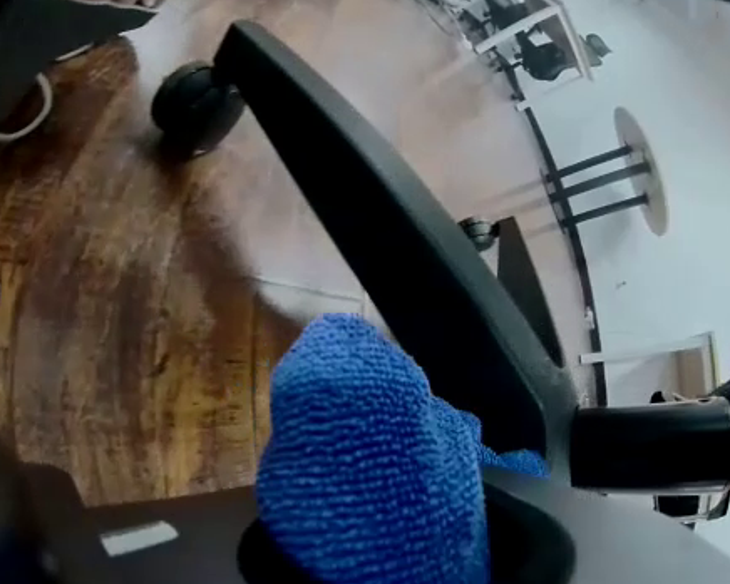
Give the pixel coordinates of a black leg. It may not be in the frame, in which case answer "missing".
Answer: (x=382, y=228)
Is the spot at pixel (x=203, y=434) nearer the camera than the spot at pixel (x=282, y=409) is? Return a boolean.
Answer: False
